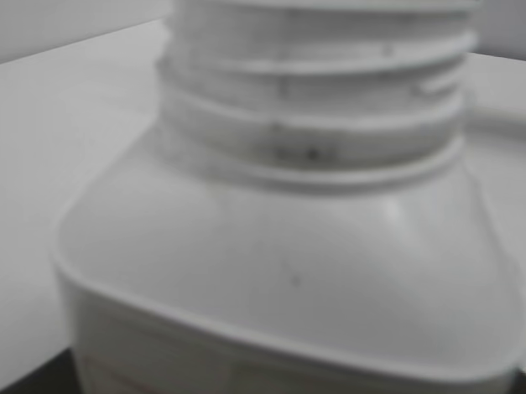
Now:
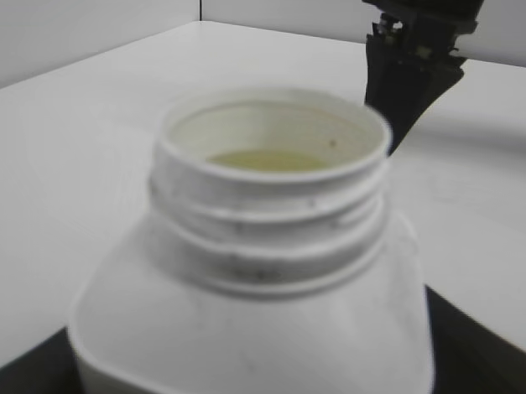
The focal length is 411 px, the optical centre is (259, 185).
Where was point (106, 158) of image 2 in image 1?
[97, 131]
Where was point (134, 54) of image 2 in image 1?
[127, 35]
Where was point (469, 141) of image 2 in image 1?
[477, 122]
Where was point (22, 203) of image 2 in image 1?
[4, 173]
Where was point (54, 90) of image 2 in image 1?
[42, 66]
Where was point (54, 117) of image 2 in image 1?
[41, 91]
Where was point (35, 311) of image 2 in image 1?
[17, 282]
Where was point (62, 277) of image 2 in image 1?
[47, 248]
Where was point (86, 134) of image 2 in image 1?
[76, 108]
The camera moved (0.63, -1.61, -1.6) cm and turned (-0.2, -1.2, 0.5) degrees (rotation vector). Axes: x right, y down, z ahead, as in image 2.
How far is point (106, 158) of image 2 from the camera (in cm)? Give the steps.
In image 1: (97, 131)
Lens distortion: small
With the camera's turn undone = (97, 131) rotated by (0.2, 1.2, -0.5) degrees = (106, 131)
Parallax in y = 131 - 158 = -27 px
Pixels from centre = 131 - 185 = -54 px
Depth = (focal length * move down - pixels from centre * move ahead) / parallax = (411 * (-1.61) - (-54) * (-1.6)) / (-27) = (-661.71 - 86.4) / (-27) = -748.11 / (-27) = 27.7 cm
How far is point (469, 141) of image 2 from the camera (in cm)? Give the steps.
In image 1: (477, 122)
Lens distortion: small
With the camera's turn undone = (477, 122) rotated by (0.2, 1.2, -0.5) degrees = (488, 118)
Parallax in y = 118 - 141 = -23 px
Pixels from centre = 118 - 185 = -67 px
Depth = (focal length * move down - pixels from centre * move ahead) / parallax = (411 * (-1.61) - (-67) * (-1.6)) / (-23) = (-661.71 - 107.2) / (-23) = -768.91 / (-23) = 33.4 cm
